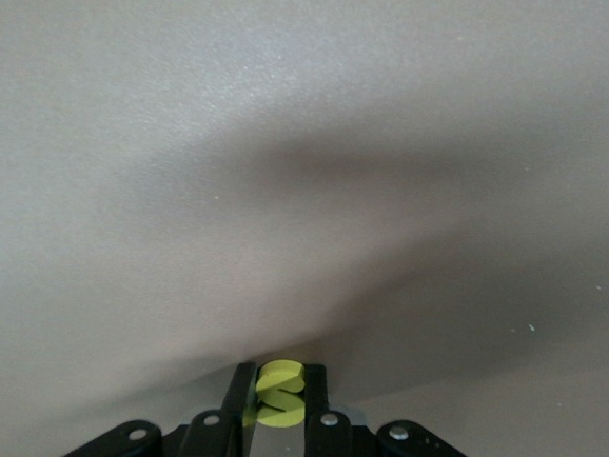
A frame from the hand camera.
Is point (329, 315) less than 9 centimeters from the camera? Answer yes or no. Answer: no
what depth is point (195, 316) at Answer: 15.5 centimeters, roughly.
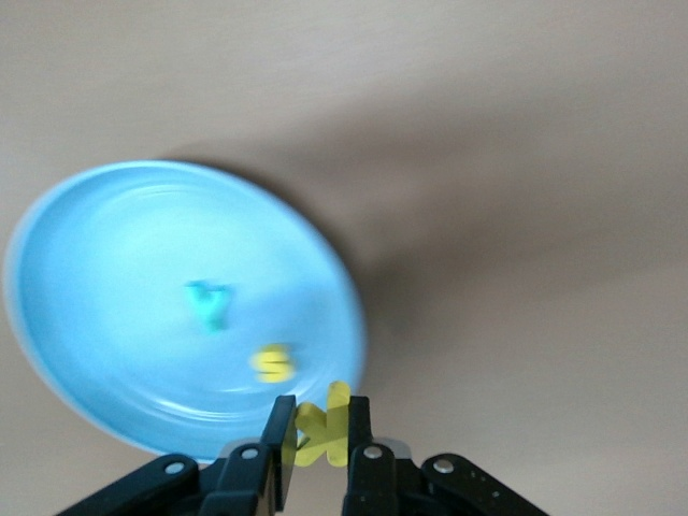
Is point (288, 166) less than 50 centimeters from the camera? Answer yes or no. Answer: yes
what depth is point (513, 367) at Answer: 25.9 centimeters, roughly.
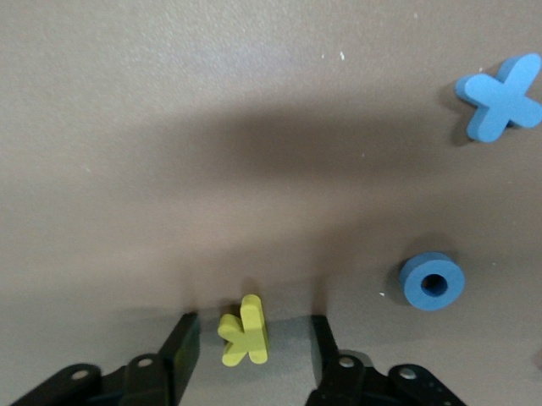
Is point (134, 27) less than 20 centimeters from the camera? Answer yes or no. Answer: yes
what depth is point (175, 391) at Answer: 12.4 centimeters, roughly.
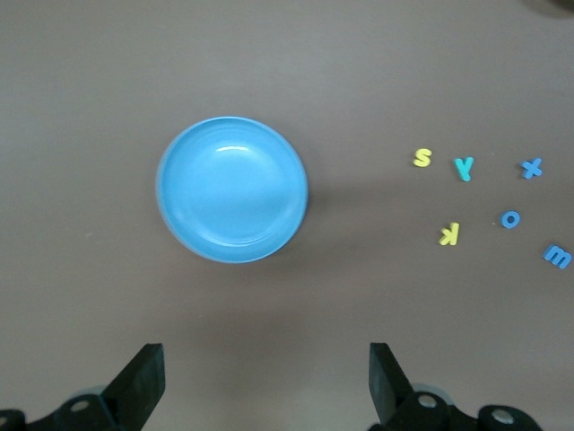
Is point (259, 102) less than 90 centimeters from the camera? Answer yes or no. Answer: yes
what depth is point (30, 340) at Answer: 54.9 centimeters, roughly.
